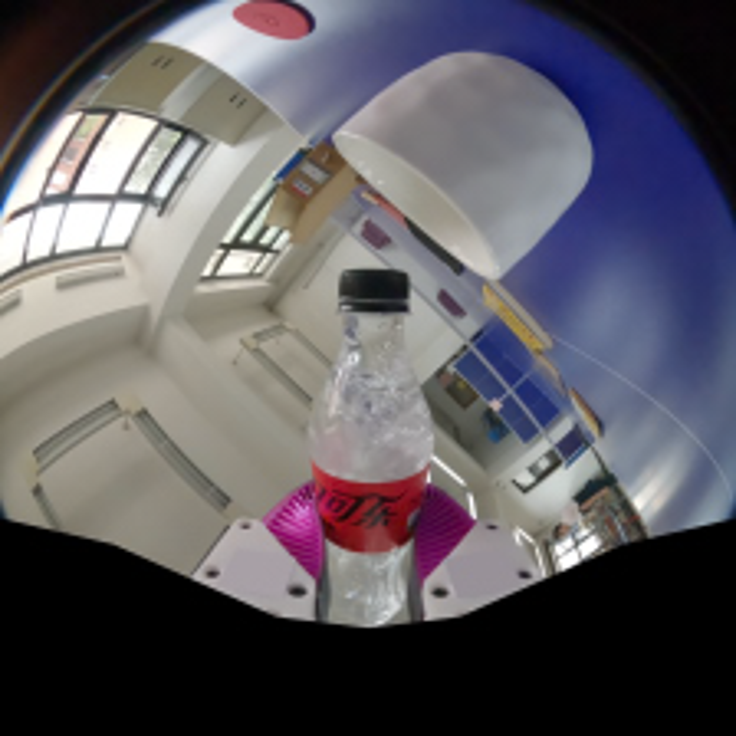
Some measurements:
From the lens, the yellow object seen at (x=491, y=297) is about 59.6 centimeters away.
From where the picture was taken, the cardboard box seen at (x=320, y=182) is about 52.7 centimeters away.
